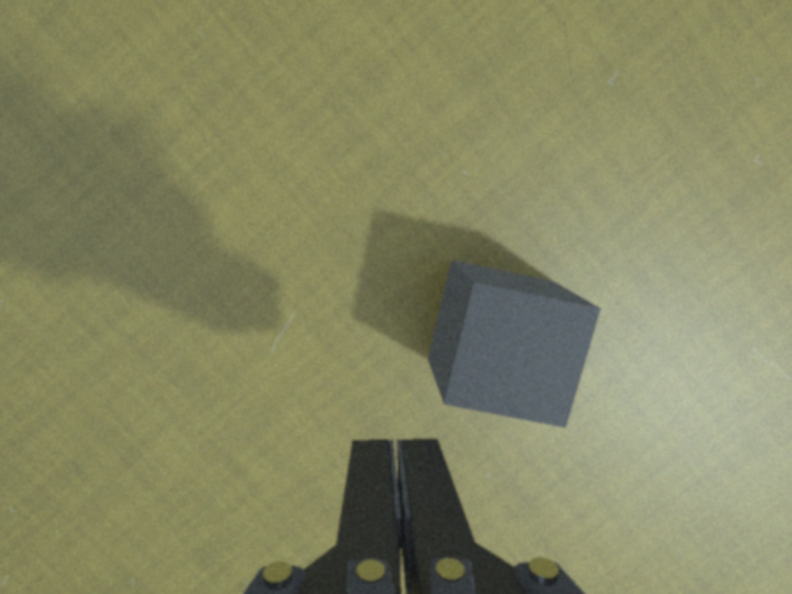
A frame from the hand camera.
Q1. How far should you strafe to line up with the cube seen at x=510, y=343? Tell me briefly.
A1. From here, 1.4 inches to the right.

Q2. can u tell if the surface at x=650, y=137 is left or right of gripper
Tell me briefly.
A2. Going by the photo, right.

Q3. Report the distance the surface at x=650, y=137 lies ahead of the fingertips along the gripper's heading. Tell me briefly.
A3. The surface at x=650, y=137: 2.5 inches.

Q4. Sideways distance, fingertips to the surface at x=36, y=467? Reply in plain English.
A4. 5.1 inches to the left to line up with the surface at x=36, y=467.

